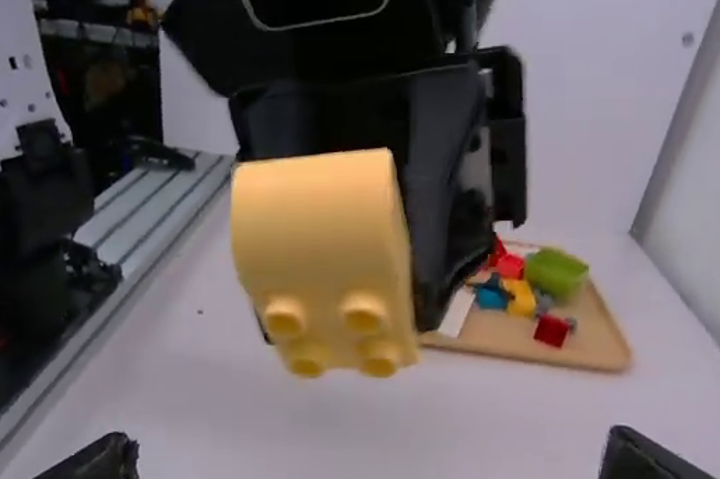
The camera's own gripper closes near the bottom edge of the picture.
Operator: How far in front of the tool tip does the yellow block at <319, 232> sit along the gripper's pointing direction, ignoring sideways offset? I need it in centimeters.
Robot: 2.5
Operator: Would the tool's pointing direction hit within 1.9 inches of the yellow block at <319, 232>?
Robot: Yes.
